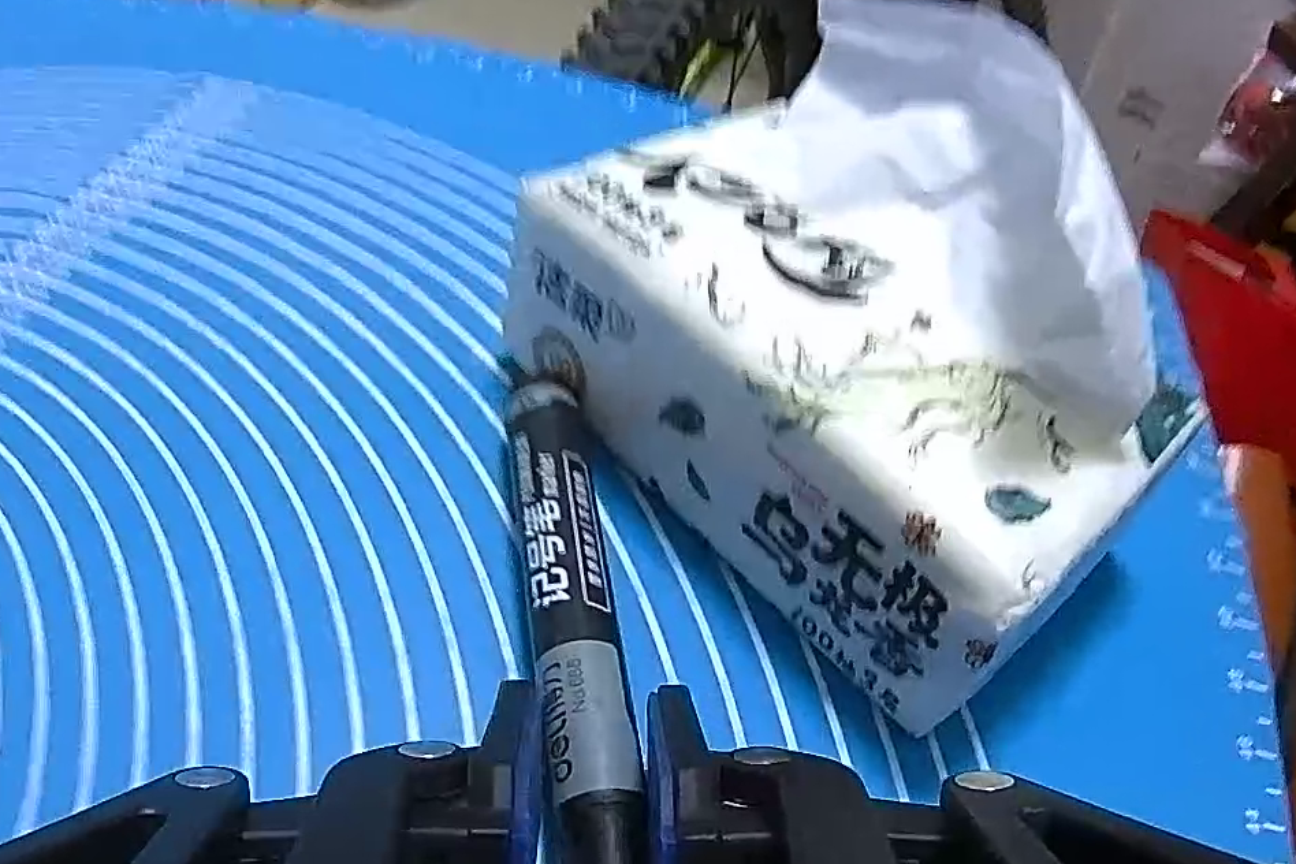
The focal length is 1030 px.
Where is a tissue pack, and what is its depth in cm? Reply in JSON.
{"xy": [781, 378], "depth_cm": 17.4}
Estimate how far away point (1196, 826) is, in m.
0.182
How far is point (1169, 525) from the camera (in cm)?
24.4
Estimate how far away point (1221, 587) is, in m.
0.231
